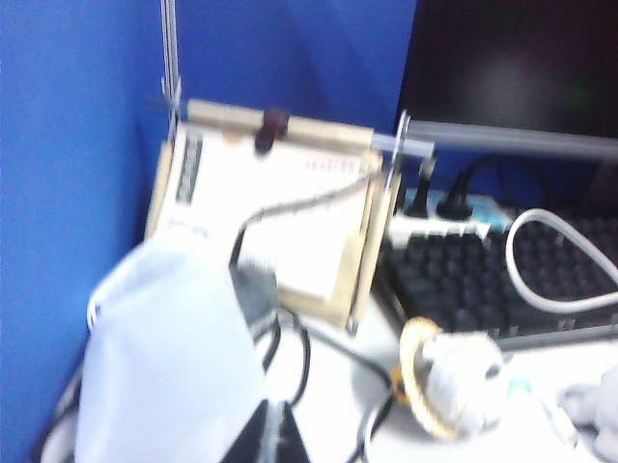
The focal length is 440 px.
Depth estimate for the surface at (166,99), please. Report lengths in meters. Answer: 0.382 meters
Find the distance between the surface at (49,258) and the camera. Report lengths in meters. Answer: 0.258 meters
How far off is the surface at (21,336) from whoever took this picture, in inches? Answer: 9.2 inches
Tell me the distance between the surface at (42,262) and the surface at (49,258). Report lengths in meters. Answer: 0.009 meters
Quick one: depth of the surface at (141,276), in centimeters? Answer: 32.4 centimeters
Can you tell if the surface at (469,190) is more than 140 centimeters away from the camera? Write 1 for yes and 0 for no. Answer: 0
